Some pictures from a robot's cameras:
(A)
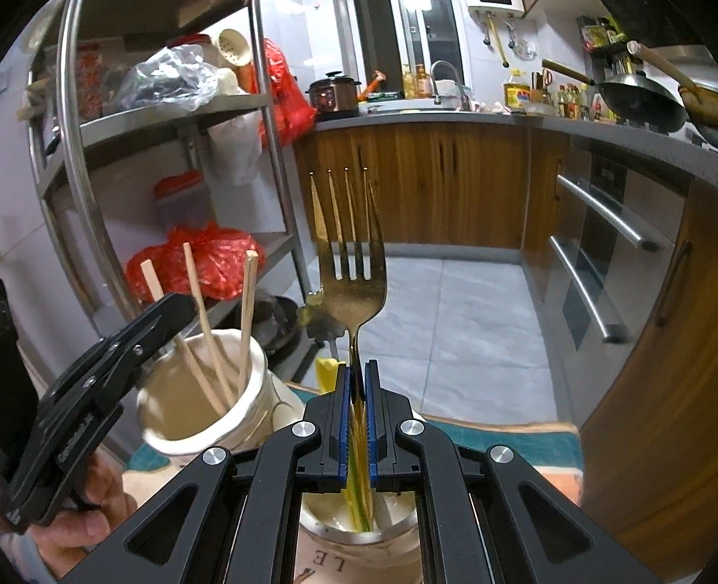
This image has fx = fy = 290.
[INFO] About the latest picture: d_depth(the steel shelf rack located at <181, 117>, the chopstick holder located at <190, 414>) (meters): 0.25
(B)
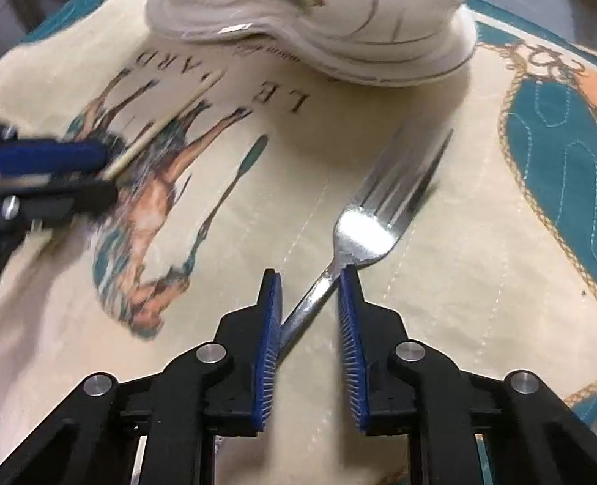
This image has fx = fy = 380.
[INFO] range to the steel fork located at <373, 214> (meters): 0.14
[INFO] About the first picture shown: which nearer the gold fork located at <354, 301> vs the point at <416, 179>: gold fork located at <354, 301>
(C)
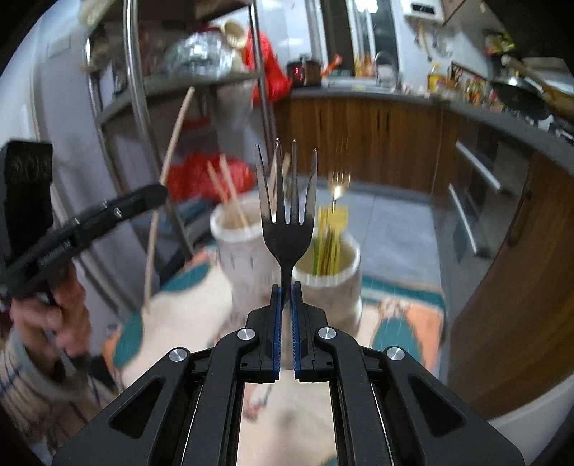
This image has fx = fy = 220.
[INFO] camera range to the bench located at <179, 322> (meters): 0.29
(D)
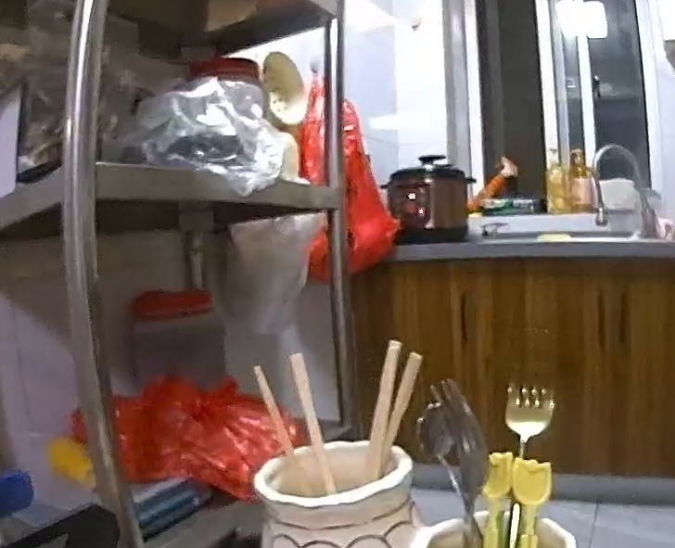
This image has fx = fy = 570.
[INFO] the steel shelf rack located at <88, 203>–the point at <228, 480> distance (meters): 0.40
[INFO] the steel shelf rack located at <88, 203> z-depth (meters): 0.55
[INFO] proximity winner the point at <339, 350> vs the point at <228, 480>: point at <228, 480>
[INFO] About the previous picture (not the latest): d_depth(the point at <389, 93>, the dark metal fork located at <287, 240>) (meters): 0.94
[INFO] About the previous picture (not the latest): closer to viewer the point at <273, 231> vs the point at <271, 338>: point at <271, 338>
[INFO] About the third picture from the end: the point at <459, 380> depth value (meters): 0.07
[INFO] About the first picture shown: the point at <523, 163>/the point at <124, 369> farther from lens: point at <523, 163>
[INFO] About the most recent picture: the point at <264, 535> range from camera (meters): 0.27
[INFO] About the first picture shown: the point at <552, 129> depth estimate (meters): 0.69
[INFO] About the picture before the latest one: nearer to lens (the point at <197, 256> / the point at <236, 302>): point at <236, 302>
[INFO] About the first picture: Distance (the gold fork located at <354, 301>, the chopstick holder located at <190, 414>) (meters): 0.12
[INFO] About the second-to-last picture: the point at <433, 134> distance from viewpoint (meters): 1.09
